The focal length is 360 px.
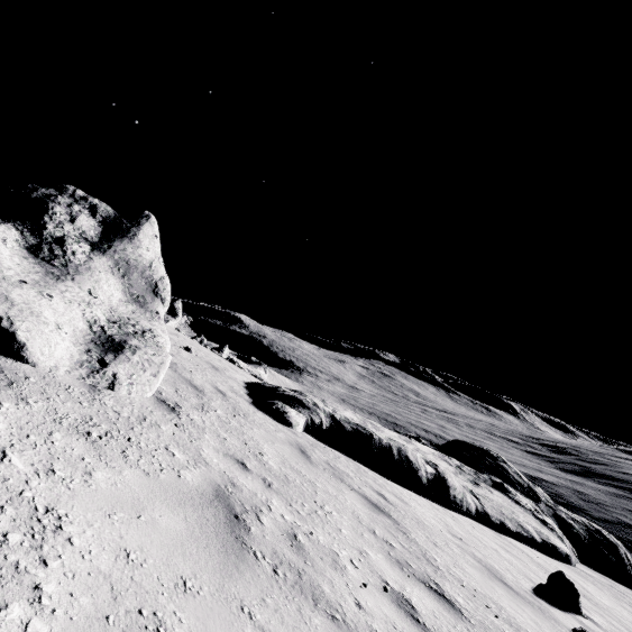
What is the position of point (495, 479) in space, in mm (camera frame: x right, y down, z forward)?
(9840, 9105, 19827)

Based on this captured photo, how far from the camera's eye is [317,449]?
26.9 ft

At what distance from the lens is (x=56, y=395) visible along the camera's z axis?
338 centimetres

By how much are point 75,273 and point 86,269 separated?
23 cm

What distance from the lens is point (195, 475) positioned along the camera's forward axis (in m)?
3.49

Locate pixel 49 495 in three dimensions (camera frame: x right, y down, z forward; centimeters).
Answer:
(-164, 111, 211)

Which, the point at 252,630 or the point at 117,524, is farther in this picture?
the point at 117,524

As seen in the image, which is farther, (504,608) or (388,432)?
(388,432)

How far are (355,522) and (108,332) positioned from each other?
4.37 meters

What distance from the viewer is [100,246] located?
5877 mm

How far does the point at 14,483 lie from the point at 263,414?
259 inches

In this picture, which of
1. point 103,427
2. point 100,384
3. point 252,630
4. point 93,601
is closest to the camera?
point 93,601

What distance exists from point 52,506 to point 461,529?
374 inches

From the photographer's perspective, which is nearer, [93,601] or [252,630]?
[93,601]

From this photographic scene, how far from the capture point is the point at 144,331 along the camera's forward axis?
18.5ft

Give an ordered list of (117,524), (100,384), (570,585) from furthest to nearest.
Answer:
1. (570,585)
2. (100,384)
3. (117,524)

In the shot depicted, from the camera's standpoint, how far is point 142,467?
3035 mm

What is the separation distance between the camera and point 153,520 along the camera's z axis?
2.46 m

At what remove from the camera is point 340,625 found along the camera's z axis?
2.59 metres

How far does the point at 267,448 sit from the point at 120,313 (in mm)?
3218

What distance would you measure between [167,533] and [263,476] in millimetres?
2235

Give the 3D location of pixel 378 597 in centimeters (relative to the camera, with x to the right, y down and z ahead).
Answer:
(59, 267, 331)

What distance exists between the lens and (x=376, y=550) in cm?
438
